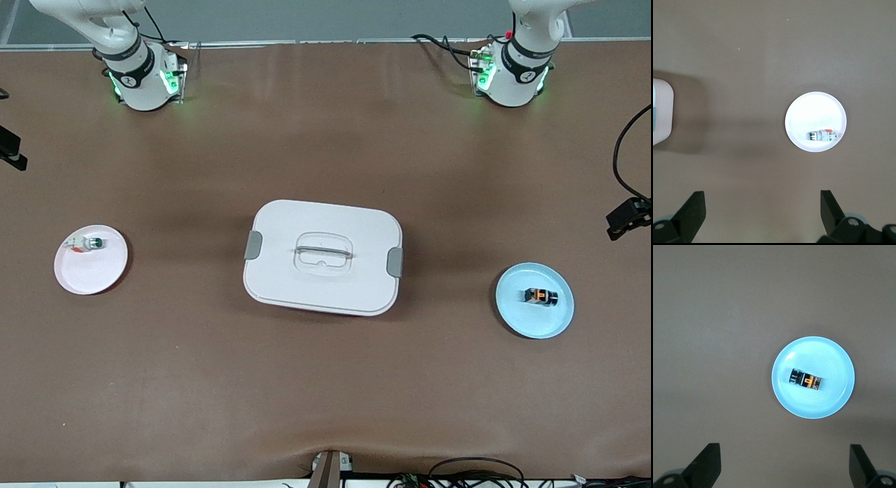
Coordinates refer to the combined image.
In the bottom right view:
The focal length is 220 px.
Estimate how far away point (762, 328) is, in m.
0.51
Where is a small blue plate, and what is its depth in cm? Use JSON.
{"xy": [814, 404], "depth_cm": 51.0}
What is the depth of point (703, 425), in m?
0.53
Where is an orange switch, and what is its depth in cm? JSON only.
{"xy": [807, 380], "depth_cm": 47.4}
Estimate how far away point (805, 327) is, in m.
0.51
